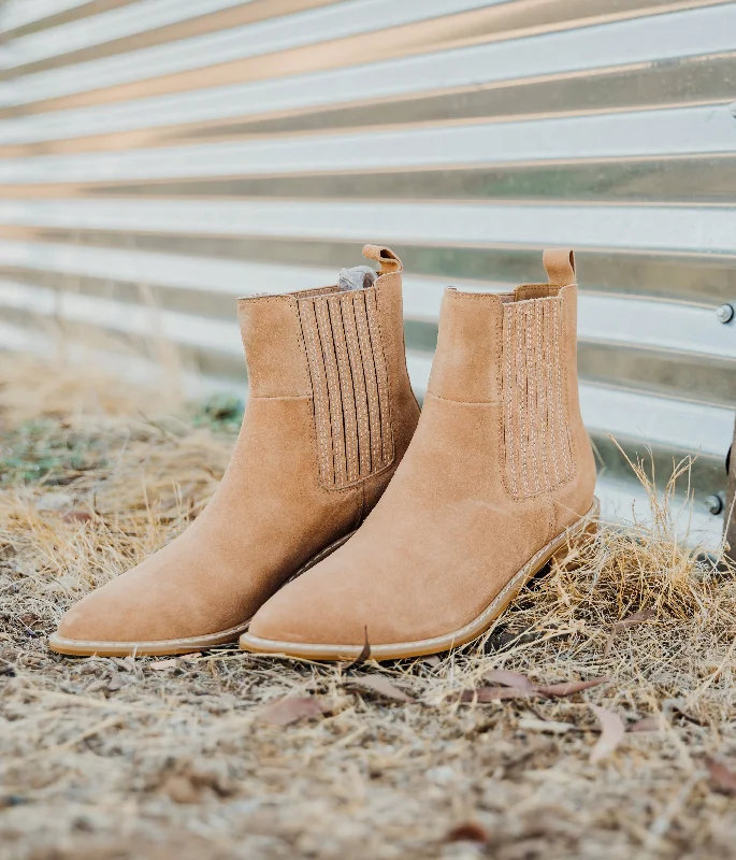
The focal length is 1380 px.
Prompt: In the real world, how long is the tan suede ankle boot at column 460, row 489 (meters)?
Response: 0.27

Prompt: How wide must the gripper open to fit around the suede boot upper at column 279, row 464 (meters)?
Response: 0.09

Prompt: Planning a pinch grasp on the tan suede ankle boot at column 460, row 489: how wide is it (meters)?
Response: 0.11

Prompt: Distance between the gum rubber outsole at column 453, row 638 and the pair of tan ankle boots at column 372, row 482 please
Answer in meters.
Response: 0.12

Prompt: Is the width of the pair of tan ankle boots above 0.6 m? Reply YES or NO.
Response: NO.

Prompt: how long the ribbed elastic side panel at column 534, row 398 is (meters)?
Response: 0.12

Prompt: Which is of larger size, the suede boot upper at column 279, row 464 or the pair of tan ankle boots?
Response: pair of tan ankle boots

